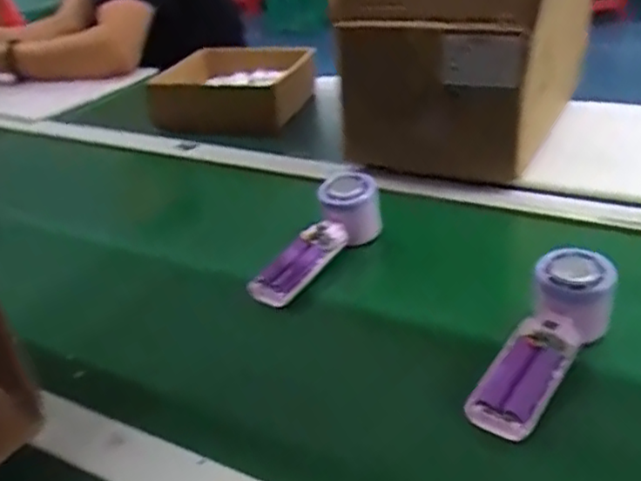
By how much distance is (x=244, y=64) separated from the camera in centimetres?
112.0

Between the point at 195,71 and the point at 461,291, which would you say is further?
the point at 195,71

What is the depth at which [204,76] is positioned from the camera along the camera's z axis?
110.2 centimetres

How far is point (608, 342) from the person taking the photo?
28.99 inches

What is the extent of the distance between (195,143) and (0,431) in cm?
51.2

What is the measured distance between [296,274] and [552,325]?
22.2 centimetres

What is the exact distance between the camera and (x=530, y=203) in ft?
2.35

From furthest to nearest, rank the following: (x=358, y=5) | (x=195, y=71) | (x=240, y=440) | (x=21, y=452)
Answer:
(x=195, y=71), (x=240, y=440), (x=358, y=5), (x=21, y=452)

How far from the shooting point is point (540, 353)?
47.0 cm

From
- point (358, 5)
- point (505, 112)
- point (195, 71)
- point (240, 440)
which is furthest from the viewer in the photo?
point (195, 71)

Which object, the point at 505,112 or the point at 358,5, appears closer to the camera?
the point at 505,112

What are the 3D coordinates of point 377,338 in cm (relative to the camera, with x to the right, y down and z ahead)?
(6.8, 11.7, 78.6)

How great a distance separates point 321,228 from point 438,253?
150 mm

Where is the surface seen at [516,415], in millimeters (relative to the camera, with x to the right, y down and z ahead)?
(130, 116, 437)

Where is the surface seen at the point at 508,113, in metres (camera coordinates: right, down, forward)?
(0.200, -0.135, 0.704)

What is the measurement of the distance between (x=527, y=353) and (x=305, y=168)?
0.42 metres

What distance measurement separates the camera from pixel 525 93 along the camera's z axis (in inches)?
27.35

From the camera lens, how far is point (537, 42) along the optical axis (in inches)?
26.29

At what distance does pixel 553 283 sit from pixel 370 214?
207 mm

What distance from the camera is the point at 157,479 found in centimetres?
43.5

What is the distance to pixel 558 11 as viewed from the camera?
26.73 inches

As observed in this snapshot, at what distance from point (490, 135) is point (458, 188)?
68 mm

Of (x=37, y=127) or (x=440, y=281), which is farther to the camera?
(x=37, y=127)
